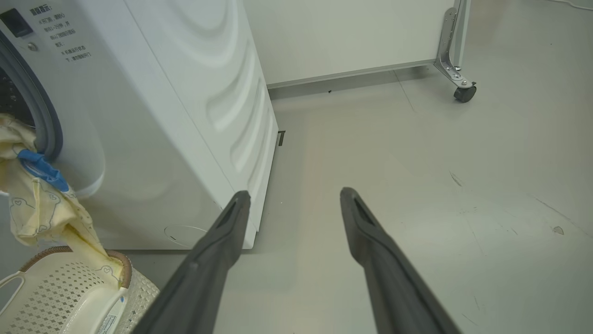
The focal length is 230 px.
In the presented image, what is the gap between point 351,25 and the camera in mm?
655

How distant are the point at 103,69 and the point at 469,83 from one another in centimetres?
81.2

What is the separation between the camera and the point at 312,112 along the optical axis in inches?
31.19

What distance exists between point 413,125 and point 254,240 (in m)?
0.537

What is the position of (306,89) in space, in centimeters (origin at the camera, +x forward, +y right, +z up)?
(89.3, 4.3, 28.8)

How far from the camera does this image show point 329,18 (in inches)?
25.37

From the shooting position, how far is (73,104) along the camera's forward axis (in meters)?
0.249

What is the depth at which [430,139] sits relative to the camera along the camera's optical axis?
598 millimetres

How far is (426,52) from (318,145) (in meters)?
0.461

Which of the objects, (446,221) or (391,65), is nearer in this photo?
(446,221)

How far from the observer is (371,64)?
0.740m

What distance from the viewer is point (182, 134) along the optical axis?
0.906 feet

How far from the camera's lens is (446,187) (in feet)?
1.631

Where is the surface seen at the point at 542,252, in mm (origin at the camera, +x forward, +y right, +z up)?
(370, 437, -161)

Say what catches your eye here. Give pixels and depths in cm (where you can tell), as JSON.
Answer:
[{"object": "washing machine", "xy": [161, 138], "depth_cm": 25.6}, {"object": "basket", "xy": [60, 287]}, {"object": "black caster", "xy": [465, 93], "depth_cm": 63.4}, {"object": "floor", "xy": [417, 208], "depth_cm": 47.9}]

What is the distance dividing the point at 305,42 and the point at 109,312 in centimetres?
76.6

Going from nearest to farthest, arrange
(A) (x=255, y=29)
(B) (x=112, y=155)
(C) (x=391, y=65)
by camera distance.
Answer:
(B) (x=112, y=155)
(A) (x=255, y=29)
(C) (x=391, y=65)

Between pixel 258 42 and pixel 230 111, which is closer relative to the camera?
pixel 230 111
